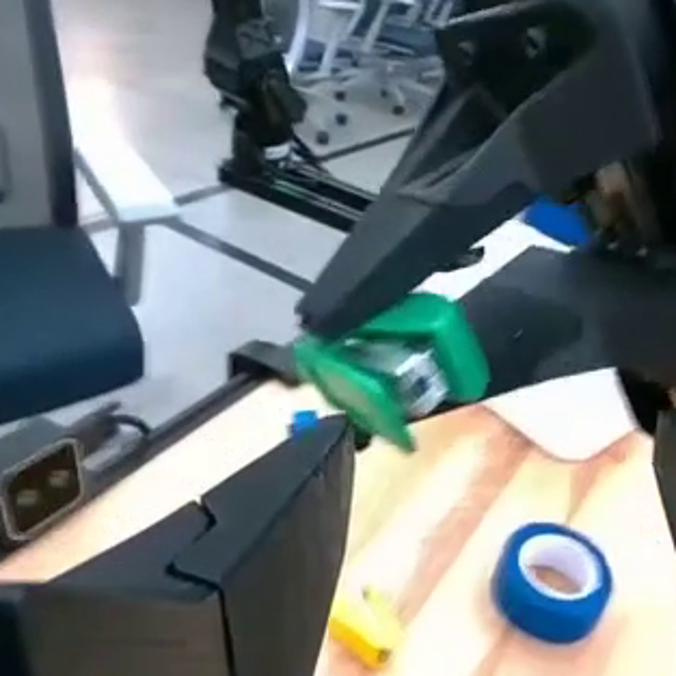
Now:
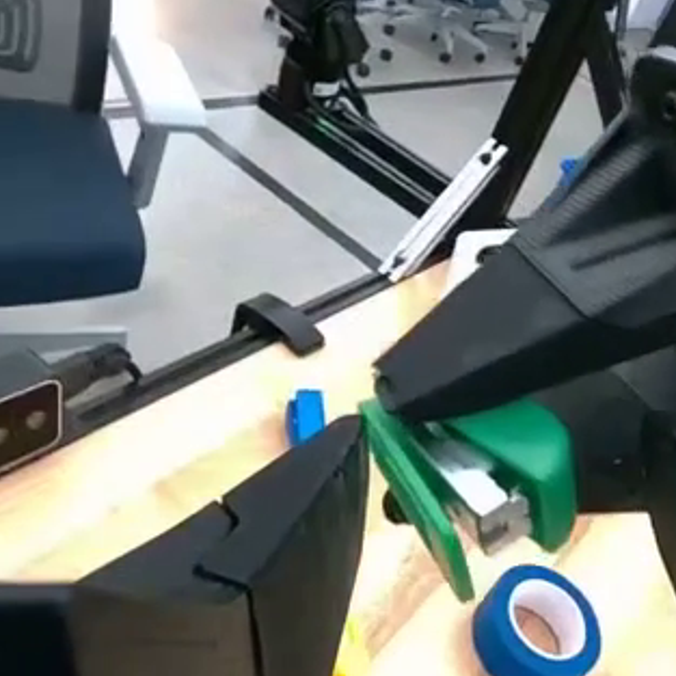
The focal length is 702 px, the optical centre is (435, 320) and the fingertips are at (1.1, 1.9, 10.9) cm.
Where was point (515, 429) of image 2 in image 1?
[412, 312]
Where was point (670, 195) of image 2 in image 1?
[490, 122]
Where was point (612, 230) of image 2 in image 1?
[455, 157]
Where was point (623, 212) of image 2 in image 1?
[461, 145]
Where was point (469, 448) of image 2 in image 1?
[384, 340]
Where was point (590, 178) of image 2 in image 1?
[430, 130]
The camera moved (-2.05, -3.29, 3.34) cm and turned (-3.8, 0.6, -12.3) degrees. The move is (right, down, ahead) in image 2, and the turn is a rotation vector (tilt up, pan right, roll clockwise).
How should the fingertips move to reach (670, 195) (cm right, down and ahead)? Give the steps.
In image 1: (490, 122)
Lens distortion: small
Corrected for the turn = (490, 122) rotated by (3.8, -0.6, 12.3) degrees = (530, 87)
Parallax in x = 530 - 670 = -140 px
Pixels from centre = 530 - 435 = 95 px
Depth = (focal length · move right - pixels from centre · move ahead) / parallax = (702 · (-2.05) - 95 · 3.34) / (-140) = (-1439.1 - 317.3) / (-140) = -1756.4 / (-140) = 12.5 cm
Right of the camera = (x - centre x) · depth / focal length = (670 - 435) · 12.5 / 702 = 4.2 cm
Down from the camera = (y - centre y) · depth / focal length = (195 - 320) · 12.5 / 702 = -2.2 cm
From the fingertips = (right, down, depth) - fingertips = (4.2, -2.2, 12.5) - (1.1, 1.9, 10.9) = (3.1, -4.1, 1.6) cm
Between the fingers? no
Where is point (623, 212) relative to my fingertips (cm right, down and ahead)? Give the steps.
In image 1: (461, 145)
Lens distortion: small
Corrected for the turn = (461, 145) rotated by (3.8, -0.6, 12.3) degrees = (496, 104)
Parallax in x = 496 - 623 = -127 px
Pixels from centre = 496 - 435 = 61 px
Depth = (focal length · move right - pixels from centre · move ahead) / parallax = (702 · (-2.05) - 61 · 3.34) / (-127) = (-1439.1 - 203.74) / (-127) = -1642.84 / (-127) = 12.9 cm
Right of the camera = (x - centre x) · depth / focal length = (623 - 435) · 12.9 / 702 = 3.5 cm
Down from the camera = (y - centre y) · depth / focal length = (212 - 320) · 12.9 / 702 = -2.0 cm
From the fingertips = (right, down, depth) - fingertips = (3.5, -2.0, 12.9) - (1.1, 1.9, 10.9) = (2.4, -3.9, 2.0) cm
Between the fingers? no
